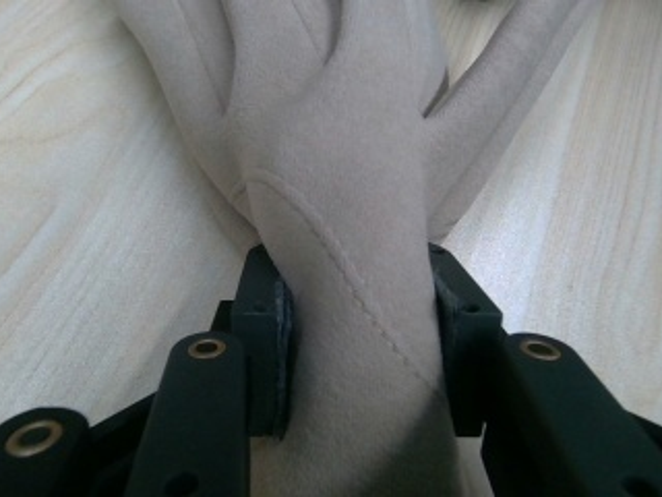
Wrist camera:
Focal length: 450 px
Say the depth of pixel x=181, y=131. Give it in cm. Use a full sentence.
Pixel x=181, y=131 sits 11.5cm from the camera.
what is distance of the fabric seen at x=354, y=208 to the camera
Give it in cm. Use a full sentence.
The distance from the camera to the fabric seen at x=354, y=208 is 8.3cm.
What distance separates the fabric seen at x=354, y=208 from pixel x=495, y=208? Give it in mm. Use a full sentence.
A string stretched from the fabric seen at x=354, y=208 to pixel x=495, y=208 would measure 71mm.
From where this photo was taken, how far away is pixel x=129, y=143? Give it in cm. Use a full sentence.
Relative to the camera, pixel x=129, y=143 sits at a depth of 12.2cm.
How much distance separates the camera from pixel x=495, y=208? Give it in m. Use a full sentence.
Pixel x=495, y=208 appears at a camera distance of 0.138m.
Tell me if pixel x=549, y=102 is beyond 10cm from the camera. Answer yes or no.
Yes.
